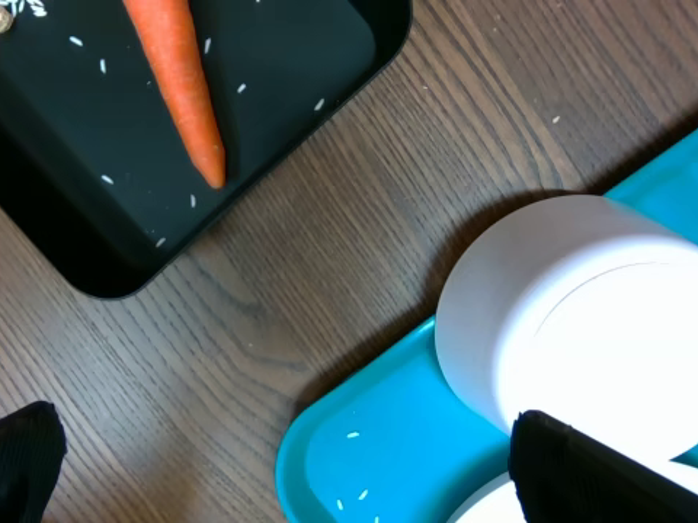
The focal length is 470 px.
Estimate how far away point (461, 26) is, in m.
0.217
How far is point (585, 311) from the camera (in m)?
0.167
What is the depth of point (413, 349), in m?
0.230
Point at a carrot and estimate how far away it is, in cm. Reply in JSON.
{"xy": [175, 48], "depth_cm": 20.5}
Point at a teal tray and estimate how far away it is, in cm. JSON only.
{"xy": [388, 443], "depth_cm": 24.4}
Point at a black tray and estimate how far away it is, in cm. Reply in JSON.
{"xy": [45, 124], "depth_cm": 23.7}
